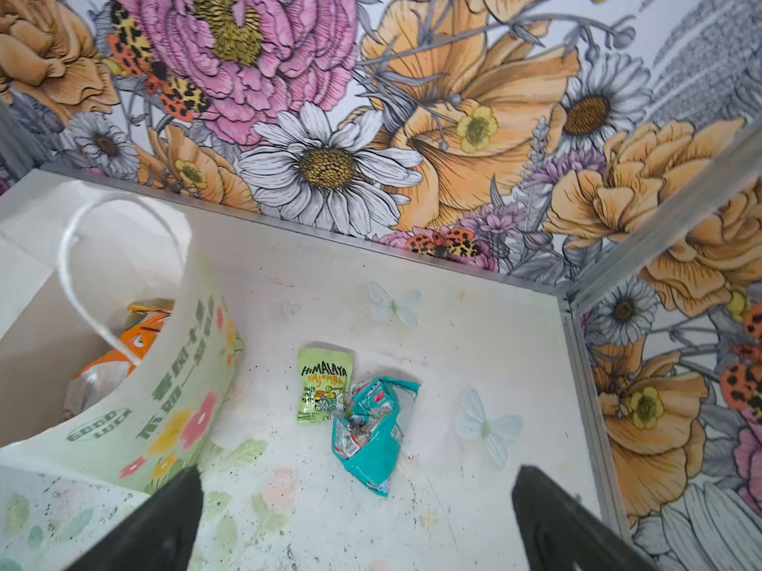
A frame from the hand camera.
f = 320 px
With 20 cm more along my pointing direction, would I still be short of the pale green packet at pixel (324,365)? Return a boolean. True
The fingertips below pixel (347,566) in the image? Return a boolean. False
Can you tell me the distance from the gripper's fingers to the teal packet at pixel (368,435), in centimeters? Roughly 32.8 cm
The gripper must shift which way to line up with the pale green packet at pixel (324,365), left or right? Left
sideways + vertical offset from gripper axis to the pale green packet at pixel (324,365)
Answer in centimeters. Left 4.6 cm and down 21.0 cm
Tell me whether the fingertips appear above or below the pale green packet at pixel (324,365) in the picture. Below
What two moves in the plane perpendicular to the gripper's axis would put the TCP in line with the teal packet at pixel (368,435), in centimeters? Right 1.7 cm and down 23.4 cm
